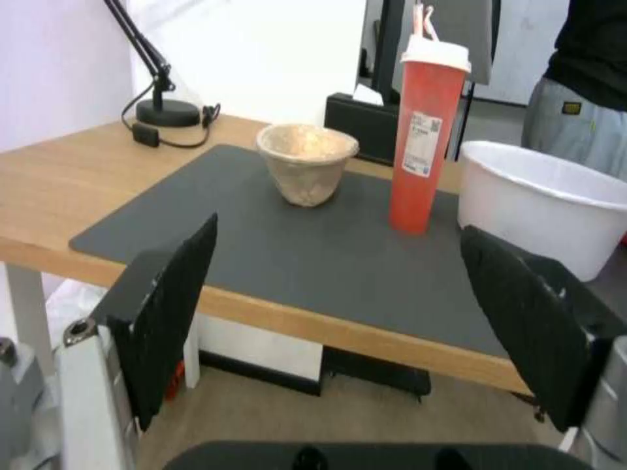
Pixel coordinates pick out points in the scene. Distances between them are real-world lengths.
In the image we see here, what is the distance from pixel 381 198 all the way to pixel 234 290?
326 mm

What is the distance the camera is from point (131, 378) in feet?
0.26

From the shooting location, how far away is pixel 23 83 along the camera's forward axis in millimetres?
803

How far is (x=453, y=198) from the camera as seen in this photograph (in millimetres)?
608

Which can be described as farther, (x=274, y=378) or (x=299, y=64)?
(x=274, y=378)

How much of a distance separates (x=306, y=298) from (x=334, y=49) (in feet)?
2.28

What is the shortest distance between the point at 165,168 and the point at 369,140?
43.5 centimetres

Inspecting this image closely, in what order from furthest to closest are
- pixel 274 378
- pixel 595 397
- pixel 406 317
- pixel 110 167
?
pixel 274 378 → pixel 110 167 → pixel 406 317 → pixel 595 397

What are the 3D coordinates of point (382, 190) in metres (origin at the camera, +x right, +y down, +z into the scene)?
(0.127, -0.057, 0.590)

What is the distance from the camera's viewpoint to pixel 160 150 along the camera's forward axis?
1.912 ft

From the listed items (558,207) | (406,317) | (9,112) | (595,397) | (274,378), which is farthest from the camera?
(274,378)

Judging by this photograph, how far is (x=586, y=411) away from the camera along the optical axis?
74mm

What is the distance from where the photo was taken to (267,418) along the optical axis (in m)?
1.12

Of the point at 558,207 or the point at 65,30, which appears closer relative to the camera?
the point at 558,207

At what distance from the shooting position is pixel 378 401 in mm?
1248

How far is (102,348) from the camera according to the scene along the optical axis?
7.1 centimetres

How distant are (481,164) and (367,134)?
1.122 feet

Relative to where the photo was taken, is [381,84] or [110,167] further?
[381,84]

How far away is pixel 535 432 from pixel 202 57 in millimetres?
1580

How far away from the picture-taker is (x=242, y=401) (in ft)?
3.79

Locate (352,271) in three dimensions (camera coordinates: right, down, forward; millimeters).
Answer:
(43, 34, 356)

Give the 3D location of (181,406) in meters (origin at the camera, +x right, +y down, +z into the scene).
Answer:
(-0.464, 0.463, 1.102)

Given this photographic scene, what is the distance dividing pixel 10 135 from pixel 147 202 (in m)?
0.70
